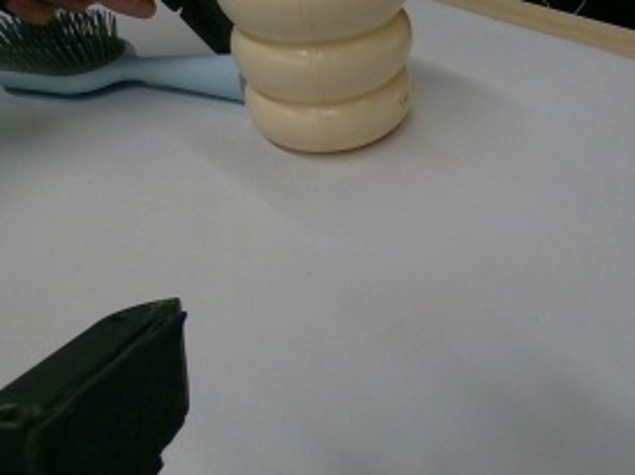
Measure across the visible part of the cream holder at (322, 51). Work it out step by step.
Physical size ≈ 9.2 cm
Edge pixels: (243, 76), (407, 76)
Apparent size = 407 - 243 = 164 px
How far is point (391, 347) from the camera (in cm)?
20.6
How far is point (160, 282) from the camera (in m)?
0.239
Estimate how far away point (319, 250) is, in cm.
24.6
